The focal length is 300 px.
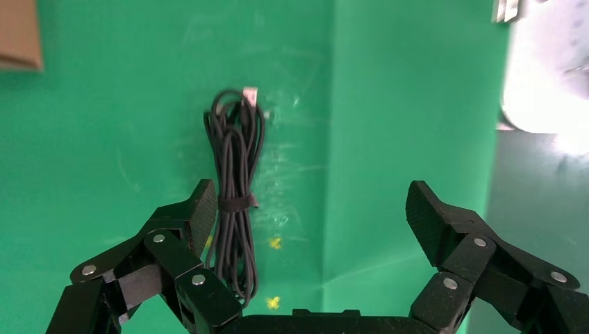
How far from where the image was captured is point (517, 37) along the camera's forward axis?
270mm

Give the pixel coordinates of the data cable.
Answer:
[232,181]

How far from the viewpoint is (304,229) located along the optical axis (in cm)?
28.5

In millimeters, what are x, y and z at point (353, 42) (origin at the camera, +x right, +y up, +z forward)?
(51, 112, 263)

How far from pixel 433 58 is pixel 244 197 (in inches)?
8.20

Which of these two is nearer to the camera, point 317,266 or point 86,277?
point 86,277

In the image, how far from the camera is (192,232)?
11.9 centimetres

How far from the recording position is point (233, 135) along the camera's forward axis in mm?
258

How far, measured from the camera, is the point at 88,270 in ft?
0.30

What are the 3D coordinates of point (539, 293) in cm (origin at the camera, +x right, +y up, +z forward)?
(7.4, -3.7, 9.1)

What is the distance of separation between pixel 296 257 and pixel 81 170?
8.33 inches

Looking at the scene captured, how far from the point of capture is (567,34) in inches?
10.74

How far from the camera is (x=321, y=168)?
0.908 feet

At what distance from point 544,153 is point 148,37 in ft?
1.24

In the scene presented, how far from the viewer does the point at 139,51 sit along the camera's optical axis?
0.26 m

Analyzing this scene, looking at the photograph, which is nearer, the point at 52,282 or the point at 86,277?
the point at 86,277

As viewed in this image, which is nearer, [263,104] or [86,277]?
[86,277]

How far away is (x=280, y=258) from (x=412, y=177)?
0.15m
